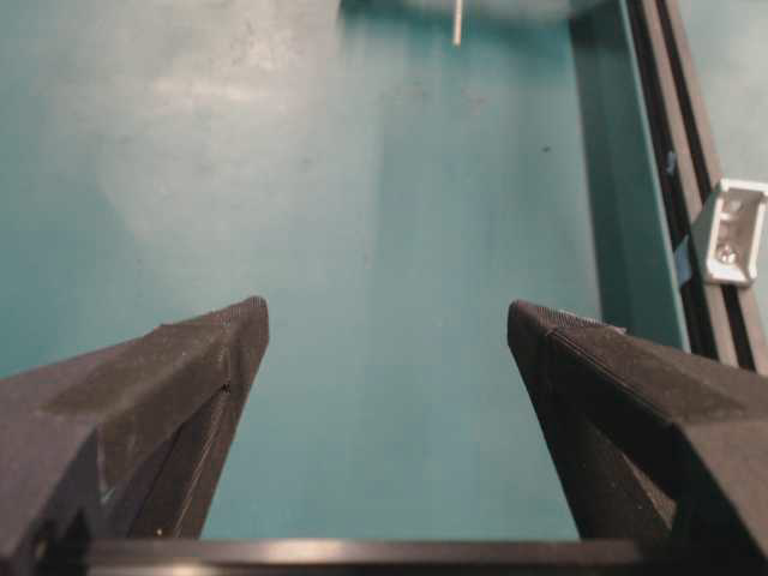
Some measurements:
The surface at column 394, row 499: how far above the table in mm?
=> about 0 mm
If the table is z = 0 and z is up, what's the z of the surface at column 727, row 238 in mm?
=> about 41 mm
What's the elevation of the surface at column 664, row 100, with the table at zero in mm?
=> about 35 mm
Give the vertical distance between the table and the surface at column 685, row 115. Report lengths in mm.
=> about 30 mm
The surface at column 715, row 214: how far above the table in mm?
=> about 55 mm
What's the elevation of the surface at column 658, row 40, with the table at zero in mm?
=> about 31 mm
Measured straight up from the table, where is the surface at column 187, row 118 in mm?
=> about 0 mm
